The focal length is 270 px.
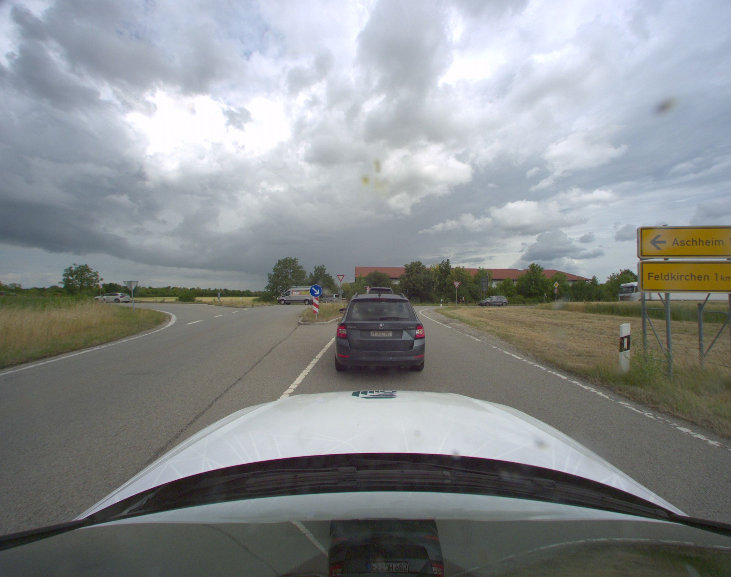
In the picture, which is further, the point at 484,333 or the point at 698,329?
the point at 698,329

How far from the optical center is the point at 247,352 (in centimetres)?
676

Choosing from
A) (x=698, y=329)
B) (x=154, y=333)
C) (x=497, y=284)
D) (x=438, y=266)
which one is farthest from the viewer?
(x=438, y=266)

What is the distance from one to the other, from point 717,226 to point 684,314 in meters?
18.0

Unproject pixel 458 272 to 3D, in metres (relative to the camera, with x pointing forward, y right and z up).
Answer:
(53.55, 17.16, 2.85)

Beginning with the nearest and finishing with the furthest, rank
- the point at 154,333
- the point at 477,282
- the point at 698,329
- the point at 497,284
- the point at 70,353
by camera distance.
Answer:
the point at 70,353 → the point at 154,333 → the point at 698,329 → the point at 477,282 → the point at 497,284

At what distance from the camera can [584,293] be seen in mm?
52442

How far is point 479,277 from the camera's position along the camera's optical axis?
56670 millimetres

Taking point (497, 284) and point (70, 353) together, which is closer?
point (70, 353)

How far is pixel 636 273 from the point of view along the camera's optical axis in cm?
524

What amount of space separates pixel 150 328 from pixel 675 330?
23.0 m

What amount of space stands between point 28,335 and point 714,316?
3128 cm

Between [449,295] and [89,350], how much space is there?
5351cm

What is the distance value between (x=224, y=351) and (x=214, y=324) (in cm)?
691

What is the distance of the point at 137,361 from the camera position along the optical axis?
5984mm

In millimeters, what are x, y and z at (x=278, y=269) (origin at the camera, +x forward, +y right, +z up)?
(48881, -16533, 3067)

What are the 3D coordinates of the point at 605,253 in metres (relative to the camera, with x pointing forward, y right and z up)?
(5.65, 4.84, 0.68)

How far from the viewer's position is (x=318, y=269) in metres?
67.0

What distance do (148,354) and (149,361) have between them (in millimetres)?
946

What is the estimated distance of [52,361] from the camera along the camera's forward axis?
6166 mm

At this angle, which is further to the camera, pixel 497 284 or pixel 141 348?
pixel 497 284

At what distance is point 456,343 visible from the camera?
8.07m

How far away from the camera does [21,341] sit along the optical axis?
843 centimetres
